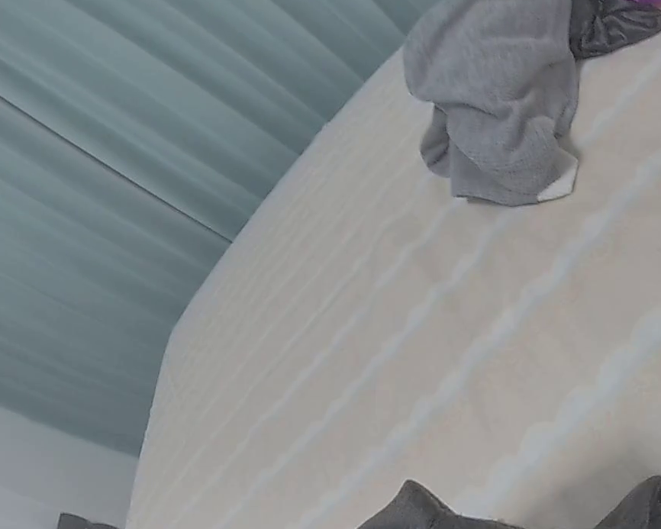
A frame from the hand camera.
[request] From this vantage point, how far off is pixel <552, 82> (centimeters)? A rough figure will do. Format: JSON
[reply] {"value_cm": 30}
[request] From where this photo was taken, how far away is pixel <162, 109> (centimeters)? A rough figure will do. Format: JSON
[reply] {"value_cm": 136}
[request] Based on this photo, what's the distance between pixel <162, 109> and pixel <501, 419> (centimeters)? A rough figure will do. Format: JSON
[reply] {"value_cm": 149}
[request] Between pixel <465, 53> and pixel <381, 191>, what's the distance (centimeters)? A rough figure will do. Format: JSON
[reply] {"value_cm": 23}
[request] Can you tell how far pixel <381, 191> is from the camera (centimeters)? A rough figure will do. Format: JSON
[reply] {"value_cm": 51}
[request] Depth reading at pixel <117, 176> (centimeters)? A rough figure will do. Format: JSON
[reply] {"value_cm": 146}
[request] Is pixel <501, 419> nearer to the camera than pixel <465, 53>, or the other way round? Format: JSON
[reply] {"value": "pixel <501, 419>"}
[request] What's the distance from my viewpoint to pixel <653, 117> (centimeters)? A rough figure will do. Format: JSON
[reply] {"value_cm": 22}
